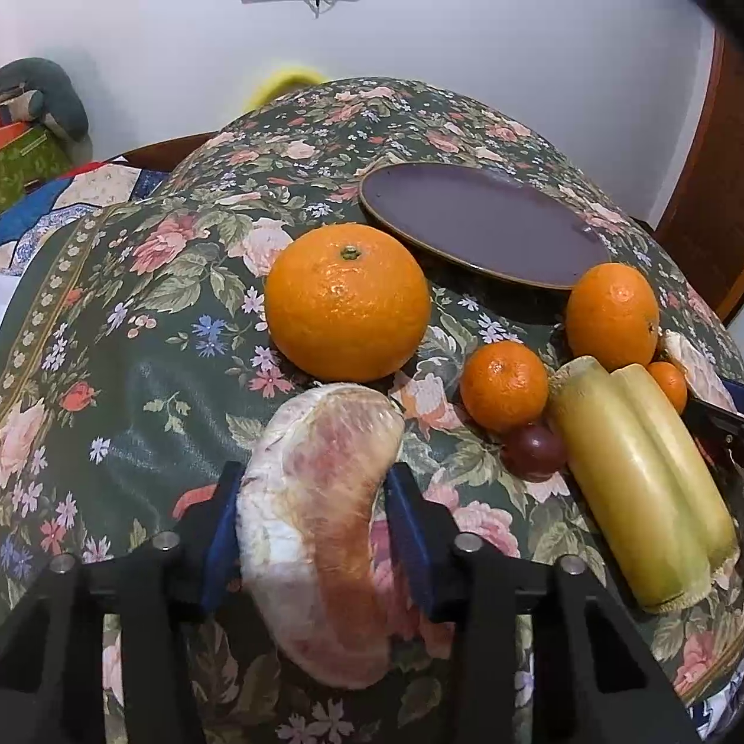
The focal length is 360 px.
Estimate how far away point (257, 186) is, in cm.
26.1
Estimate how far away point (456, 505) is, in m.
0.12
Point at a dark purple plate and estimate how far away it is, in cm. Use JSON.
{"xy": [481, 220], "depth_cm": 23.3}
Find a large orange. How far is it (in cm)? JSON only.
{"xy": [346, 292], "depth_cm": 11.9}
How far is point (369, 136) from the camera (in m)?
0.36
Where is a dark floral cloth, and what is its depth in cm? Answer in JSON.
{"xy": [136, 372], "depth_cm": 13.8}
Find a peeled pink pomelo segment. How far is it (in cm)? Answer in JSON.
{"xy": [319, 463], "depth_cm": 10.5}
